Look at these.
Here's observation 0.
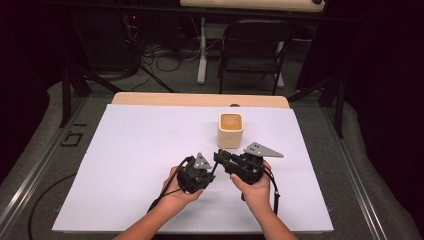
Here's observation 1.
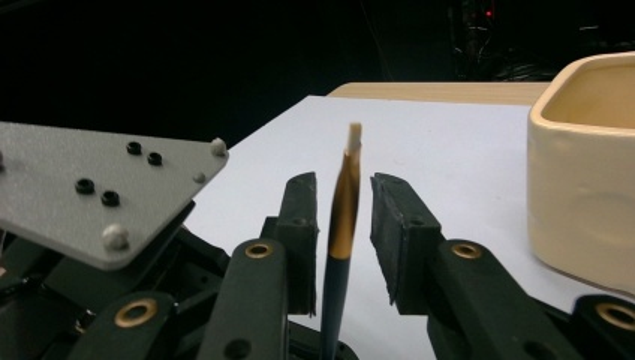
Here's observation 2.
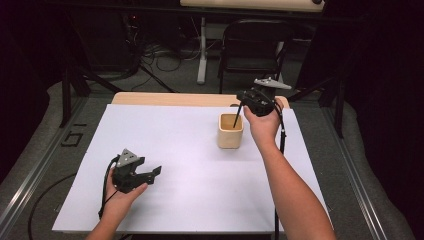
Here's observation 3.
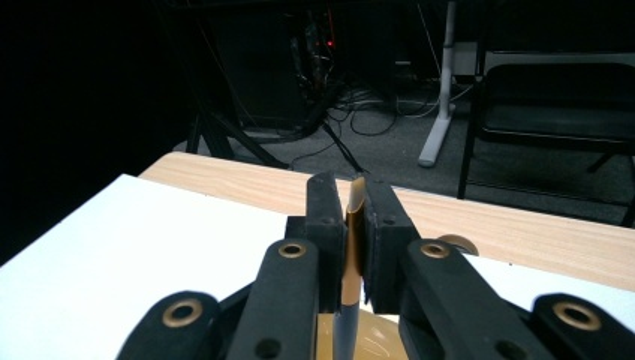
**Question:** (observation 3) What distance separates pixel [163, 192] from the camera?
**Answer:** ~20.2 inches

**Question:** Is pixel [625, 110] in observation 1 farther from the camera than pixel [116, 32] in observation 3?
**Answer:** No

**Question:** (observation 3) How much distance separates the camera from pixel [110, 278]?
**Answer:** ~15.6 inches

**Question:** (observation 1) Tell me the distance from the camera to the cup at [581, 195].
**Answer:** ~6.3 inches

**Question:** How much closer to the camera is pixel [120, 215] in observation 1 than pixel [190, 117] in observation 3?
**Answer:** 57.7 inches

